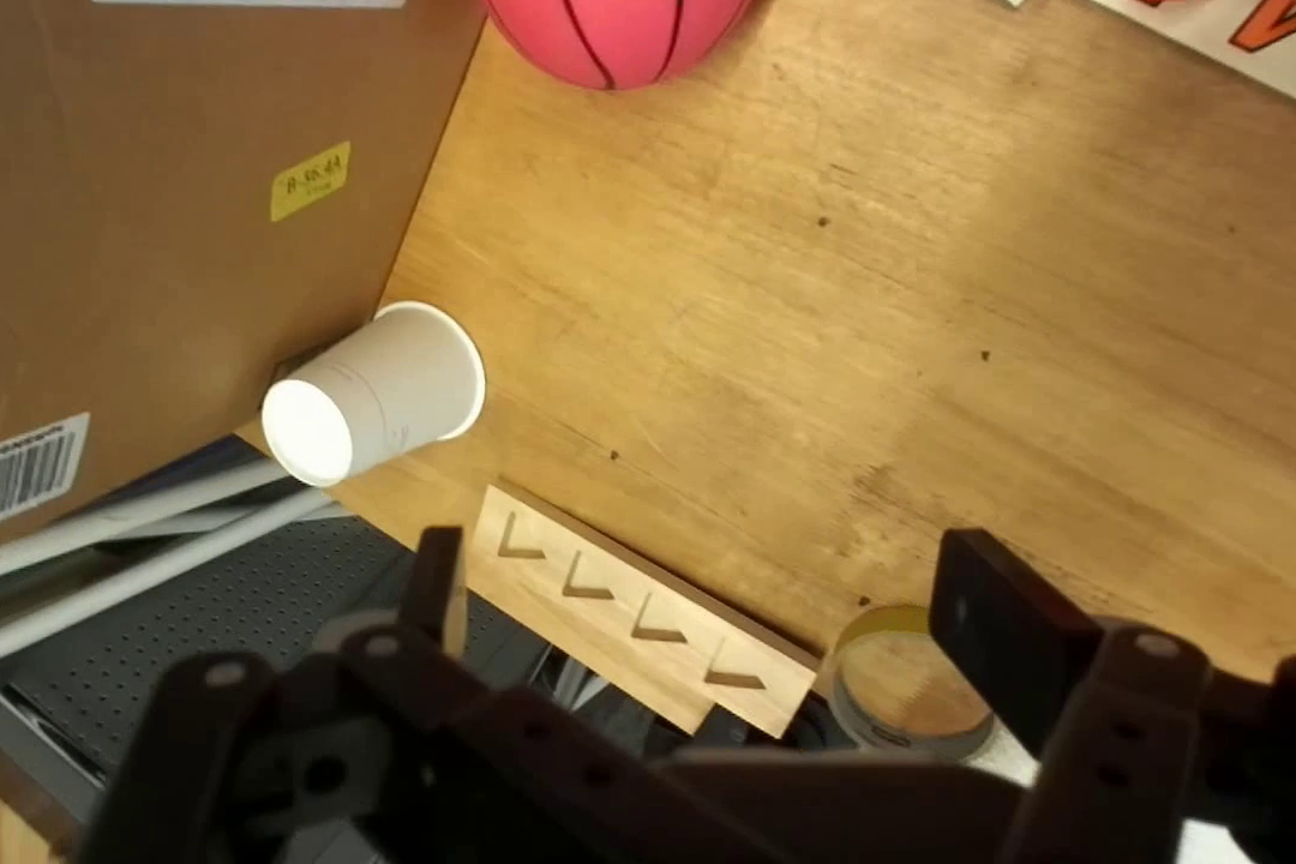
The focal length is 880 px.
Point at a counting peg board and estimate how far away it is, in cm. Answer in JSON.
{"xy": [653, 634], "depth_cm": 51.6}
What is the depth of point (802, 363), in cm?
43.0
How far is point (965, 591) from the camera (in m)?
0.15
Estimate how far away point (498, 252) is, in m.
0.49
